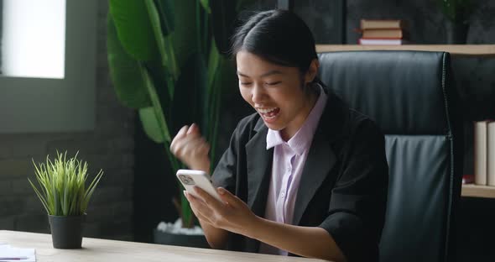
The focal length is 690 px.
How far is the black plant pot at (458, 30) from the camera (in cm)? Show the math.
Opposite edges: (457, 21), (457, 44)
True size ~ 8.6 cm
Size in pixels = 44 - 21 = 23 px
Distance = focal length * true size / size in pixels = 690 * 8.6 / 23 = 258.0 cm
